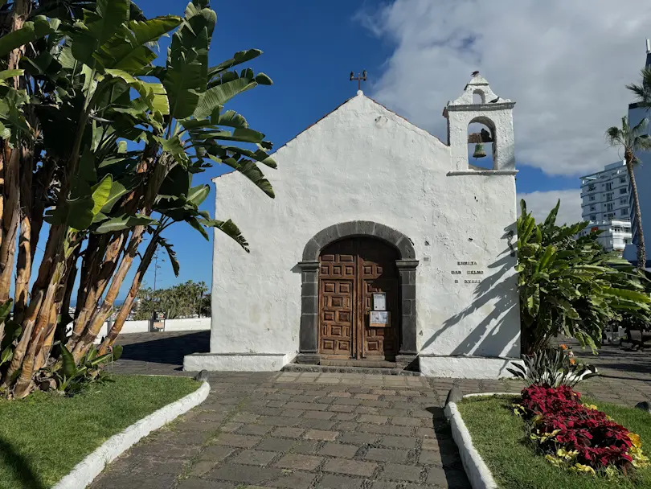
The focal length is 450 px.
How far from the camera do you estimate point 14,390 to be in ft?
16.6

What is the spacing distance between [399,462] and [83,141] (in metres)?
4.98

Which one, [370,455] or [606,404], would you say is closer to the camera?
[370,455]

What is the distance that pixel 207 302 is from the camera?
3522 cm

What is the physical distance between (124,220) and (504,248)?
668 cm

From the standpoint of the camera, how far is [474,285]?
8.63m

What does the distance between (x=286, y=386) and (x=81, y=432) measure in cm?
355

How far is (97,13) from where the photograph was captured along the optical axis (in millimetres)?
4105

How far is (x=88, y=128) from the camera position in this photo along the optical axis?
17.7 feet

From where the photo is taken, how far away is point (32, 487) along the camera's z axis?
3156mm

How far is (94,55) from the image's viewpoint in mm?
4285

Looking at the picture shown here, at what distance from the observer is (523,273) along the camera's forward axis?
28.0 ft

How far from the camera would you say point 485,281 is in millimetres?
8617

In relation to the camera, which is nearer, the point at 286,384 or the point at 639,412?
the point at 639,412

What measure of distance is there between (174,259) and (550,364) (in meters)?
6.19

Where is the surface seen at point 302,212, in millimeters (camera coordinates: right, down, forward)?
(-473, -656, 9336)

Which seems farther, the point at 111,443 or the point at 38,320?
the point at 38,320

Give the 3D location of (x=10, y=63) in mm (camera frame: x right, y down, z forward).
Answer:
(-3502, -2017, 5031)

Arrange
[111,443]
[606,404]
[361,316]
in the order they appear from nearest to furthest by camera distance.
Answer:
[111,443], [606,404], [361,316]

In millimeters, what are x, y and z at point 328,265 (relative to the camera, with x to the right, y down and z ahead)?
(58, 436, 9266)

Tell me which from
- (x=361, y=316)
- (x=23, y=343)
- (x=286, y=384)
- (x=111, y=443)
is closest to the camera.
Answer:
(x=111, y=443)

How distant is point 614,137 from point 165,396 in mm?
23192

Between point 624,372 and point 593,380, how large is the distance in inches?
63.5
